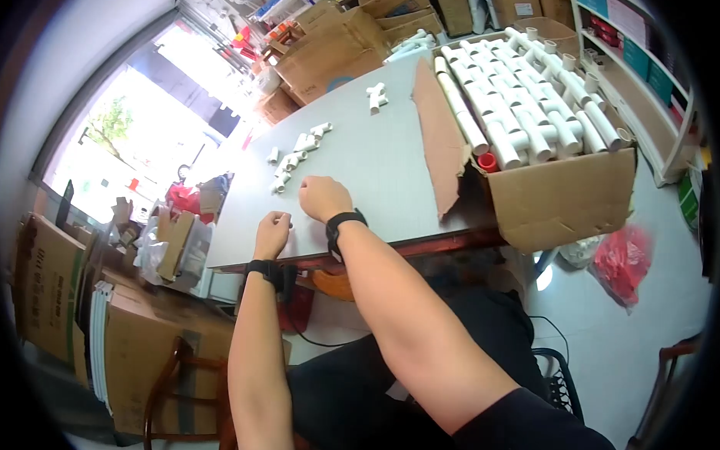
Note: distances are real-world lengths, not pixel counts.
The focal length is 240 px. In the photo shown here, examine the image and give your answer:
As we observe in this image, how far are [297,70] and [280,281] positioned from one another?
1497 mm

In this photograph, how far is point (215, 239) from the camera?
86.1 centimetres

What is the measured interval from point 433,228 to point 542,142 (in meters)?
0.21

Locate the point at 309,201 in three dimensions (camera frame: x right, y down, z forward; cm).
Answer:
(-8.4, -3.9, 39.1)

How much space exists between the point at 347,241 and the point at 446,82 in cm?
32.1

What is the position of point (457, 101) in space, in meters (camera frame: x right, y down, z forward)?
(0.155, -0.196, 0.316)

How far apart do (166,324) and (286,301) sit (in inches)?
28.32

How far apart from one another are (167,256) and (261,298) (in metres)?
0.83

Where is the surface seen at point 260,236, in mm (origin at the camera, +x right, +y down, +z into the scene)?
(-180, 21, 401)

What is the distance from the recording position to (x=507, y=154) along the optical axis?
0.24 metres

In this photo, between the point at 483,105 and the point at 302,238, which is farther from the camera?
the point at 302,238

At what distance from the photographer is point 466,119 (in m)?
0.29

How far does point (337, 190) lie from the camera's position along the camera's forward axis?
1.314 feet

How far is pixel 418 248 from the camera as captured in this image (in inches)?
14.71

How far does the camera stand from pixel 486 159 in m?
0.27

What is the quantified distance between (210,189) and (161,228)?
43.8 centimetres

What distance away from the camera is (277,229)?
41.2 centimetres

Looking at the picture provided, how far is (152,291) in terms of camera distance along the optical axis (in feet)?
2.74

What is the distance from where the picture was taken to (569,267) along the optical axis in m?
0.63
